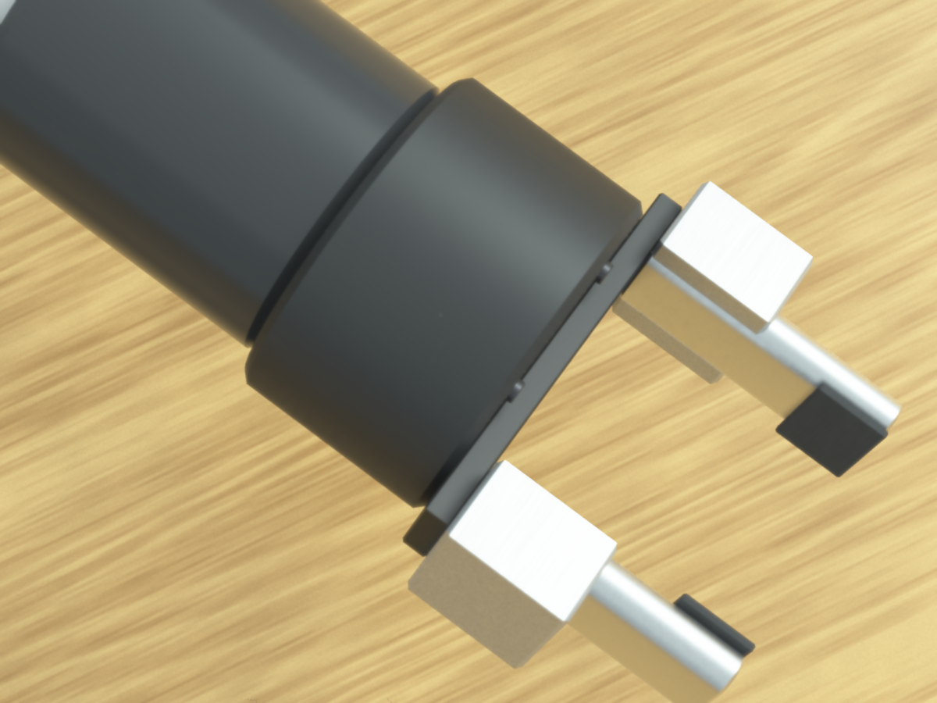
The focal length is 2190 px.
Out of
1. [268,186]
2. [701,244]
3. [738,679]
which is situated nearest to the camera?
[268,186]

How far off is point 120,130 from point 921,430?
33.2 centimetres

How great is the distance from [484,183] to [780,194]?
0.28m

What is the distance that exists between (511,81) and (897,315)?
0.14m

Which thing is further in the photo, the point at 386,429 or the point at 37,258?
the point at 37,258

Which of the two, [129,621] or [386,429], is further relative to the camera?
[129,621]

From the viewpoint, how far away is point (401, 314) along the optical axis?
1.356 feet

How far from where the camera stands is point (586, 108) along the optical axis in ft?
2.26

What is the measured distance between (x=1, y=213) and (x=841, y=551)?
280 millimetres

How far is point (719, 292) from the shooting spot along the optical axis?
45.2 centimetres

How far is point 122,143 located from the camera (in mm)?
424

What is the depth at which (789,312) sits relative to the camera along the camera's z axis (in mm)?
680

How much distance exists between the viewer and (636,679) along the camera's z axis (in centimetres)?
66.2

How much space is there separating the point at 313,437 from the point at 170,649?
0.08 metres

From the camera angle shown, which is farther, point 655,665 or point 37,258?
point 37,258

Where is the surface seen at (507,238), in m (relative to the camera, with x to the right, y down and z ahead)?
(0.007, -0.021, 0.415)

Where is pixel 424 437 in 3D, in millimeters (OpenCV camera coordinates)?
(-8, 16, 421)

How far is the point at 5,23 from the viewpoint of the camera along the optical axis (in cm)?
42.5

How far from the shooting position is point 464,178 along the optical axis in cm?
41.8

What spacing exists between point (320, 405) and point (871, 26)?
32.7 centimetres

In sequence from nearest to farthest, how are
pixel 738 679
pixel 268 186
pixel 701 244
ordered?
pixel 268 186 → pixel 701 244 → pixel 738 679

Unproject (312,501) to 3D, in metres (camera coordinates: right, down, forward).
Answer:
(-0.048, 0.046, 0.671)

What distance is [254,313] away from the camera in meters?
0.43
